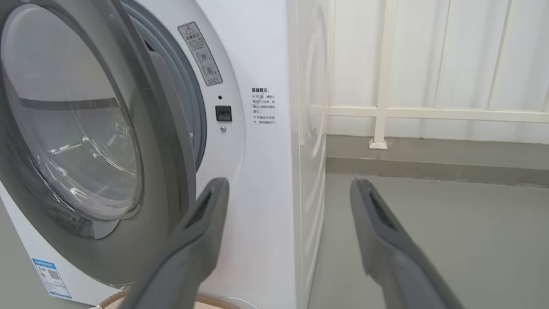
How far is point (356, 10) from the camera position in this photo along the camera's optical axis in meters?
1.301

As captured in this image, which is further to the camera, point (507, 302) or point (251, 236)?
point (507, 302)

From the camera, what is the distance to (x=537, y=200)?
104.4 centimetres

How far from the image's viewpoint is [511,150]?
49.75 inches

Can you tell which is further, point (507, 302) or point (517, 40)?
point (517, 40)

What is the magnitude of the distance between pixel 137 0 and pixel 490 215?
3.711 feet

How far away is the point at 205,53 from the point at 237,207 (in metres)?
0.229

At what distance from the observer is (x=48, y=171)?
53.7 centimetres

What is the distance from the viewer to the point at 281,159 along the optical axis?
1.393 feet

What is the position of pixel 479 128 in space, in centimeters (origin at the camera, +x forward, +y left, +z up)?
(136.5, -92.7, 11.8)

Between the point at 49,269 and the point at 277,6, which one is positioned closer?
the point at 277,6

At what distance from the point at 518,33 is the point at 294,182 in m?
1.283

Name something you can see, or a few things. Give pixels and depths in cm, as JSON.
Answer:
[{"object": "white metal railing", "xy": [443, 112], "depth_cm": 125.9}]

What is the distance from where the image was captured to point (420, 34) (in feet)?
4.204

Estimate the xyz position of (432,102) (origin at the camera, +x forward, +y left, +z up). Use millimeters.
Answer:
(1363, -703, 234)

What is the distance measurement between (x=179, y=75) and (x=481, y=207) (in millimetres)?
1065

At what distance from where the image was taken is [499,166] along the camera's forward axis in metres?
1.142

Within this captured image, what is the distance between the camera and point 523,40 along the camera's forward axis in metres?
1.178
